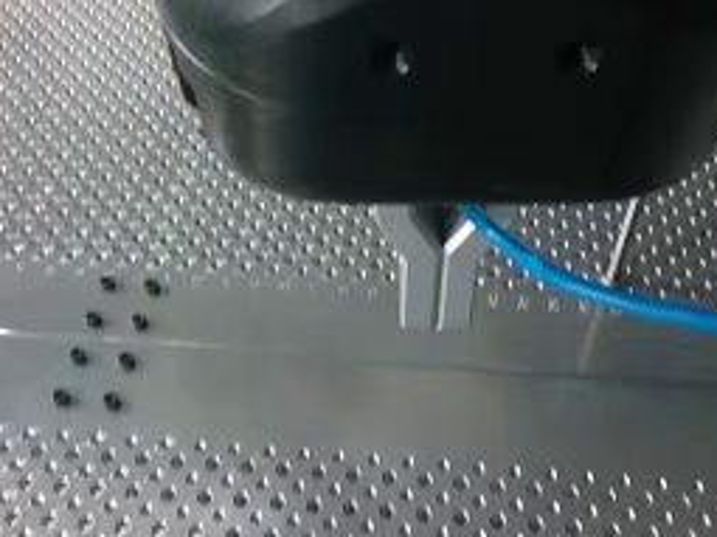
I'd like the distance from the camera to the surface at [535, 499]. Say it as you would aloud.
Forty-seven centimetres.

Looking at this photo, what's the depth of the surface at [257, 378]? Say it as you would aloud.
Fifty-two centimetres.

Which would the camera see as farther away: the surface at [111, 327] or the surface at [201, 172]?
The surface at [201, 172].

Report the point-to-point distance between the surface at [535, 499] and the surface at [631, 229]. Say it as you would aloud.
Eighteen centimetres.

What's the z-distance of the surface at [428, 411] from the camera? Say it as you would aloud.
Fifty-one centimetres.

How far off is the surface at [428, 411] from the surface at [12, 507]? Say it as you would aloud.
Twenty-four centimetres.

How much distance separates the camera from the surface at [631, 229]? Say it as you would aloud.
Fifty-four centimetres.

